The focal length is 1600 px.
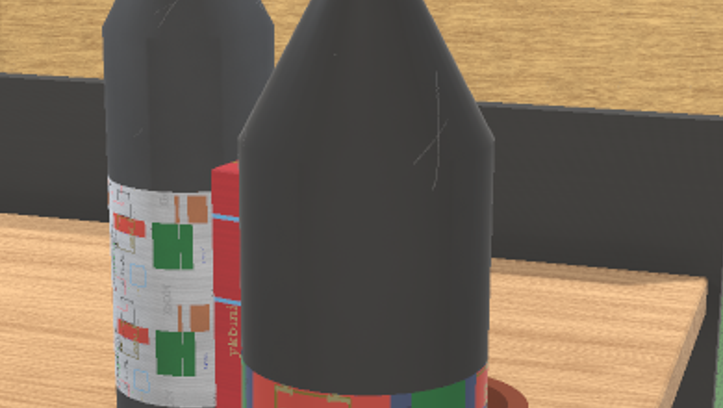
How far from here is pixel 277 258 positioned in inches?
20.72

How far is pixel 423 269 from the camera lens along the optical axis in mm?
520

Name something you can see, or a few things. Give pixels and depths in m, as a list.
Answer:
- bottle [364, 351]: 0.522 m

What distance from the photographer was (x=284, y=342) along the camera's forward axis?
53.1 centimetres

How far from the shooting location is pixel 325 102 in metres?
0.515

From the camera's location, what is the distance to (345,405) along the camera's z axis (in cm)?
52.7

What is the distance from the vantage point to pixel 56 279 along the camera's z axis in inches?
46.61

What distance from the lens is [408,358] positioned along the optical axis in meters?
0.526

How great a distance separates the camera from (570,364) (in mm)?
1011
